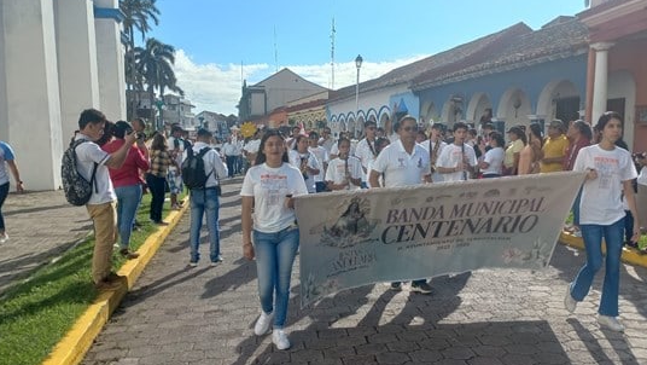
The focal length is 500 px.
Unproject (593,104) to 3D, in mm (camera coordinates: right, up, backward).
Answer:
(6867, 1981, -12360)

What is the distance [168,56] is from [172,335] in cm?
6701

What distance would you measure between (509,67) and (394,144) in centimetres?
1243

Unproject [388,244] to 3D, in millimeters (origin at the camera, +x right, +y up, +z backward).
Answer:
(569, -546, -4354)

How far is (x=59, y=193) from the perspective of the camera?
13214mm

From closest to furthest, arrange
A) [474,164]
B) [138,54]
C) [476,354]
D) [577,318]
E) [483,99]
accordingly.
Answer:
1. [476,354]
2. [577,318]
3. [474,164]
4. [483,99]
5. [138,54]

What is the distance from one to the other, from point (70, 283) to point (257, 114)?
64813 mm

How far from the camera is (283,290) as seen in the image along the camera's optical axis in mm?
3975

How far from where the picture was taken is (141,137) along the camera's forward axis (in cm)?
820

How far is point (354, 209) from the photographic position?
410 centimetres

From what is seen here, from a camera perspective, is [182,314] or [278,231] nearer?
[278,231]

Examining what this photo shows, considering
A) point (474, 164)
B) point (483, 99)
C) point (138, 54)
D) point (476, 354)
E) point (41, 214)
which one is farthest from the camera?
point (138, 54)

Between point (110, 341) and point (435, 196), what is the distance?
302cm

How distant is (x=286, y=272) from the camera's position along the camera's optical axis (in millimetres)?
3964

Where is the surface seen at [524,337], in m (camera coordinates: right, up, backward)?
(1.65, -1.27, -4.03)

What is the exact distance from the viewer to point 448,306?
4.79 meters

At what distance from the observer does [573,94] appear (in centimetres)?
1447

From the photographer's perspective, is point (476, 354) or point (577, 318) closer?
point (476, 354)

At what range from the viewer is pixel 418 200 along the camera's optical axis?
423 centimetres

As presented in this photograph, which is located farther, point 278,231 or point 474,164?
point 474,164

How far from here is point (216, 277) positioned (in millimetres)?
6034

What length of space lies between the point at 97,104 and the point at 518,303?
1640 centimetres

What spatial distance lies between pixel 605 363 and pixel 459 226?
1505 mm
